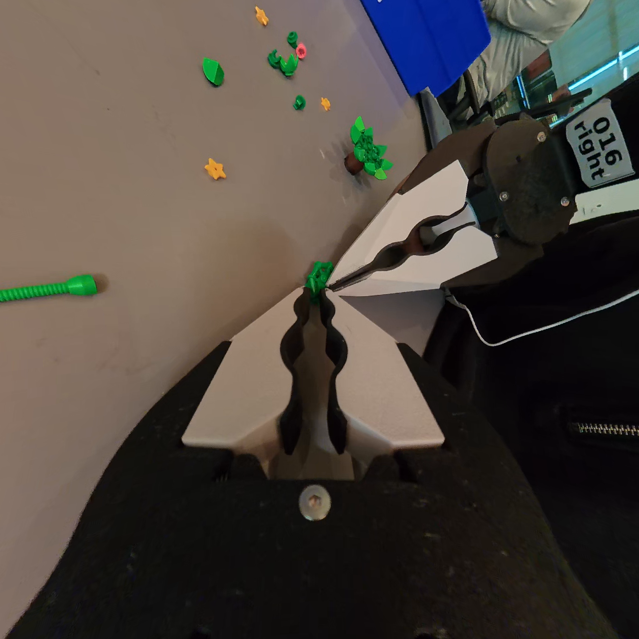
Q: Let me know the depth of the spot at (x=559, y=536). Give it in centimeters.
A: about 16.3 cm
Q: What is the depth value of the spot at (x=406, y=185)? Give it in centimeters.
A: about 14.9 cm
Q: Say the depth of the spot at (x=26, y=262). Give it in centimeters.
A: about 8.1 cm
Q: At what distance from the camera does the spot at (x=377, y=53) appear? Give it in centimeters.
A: about 33.3 cm
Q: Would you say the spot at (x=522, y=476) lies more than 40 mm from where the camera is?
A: yes
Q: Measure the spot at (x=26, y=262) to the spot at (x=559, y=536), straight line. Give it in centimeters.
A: about 28.9 cm
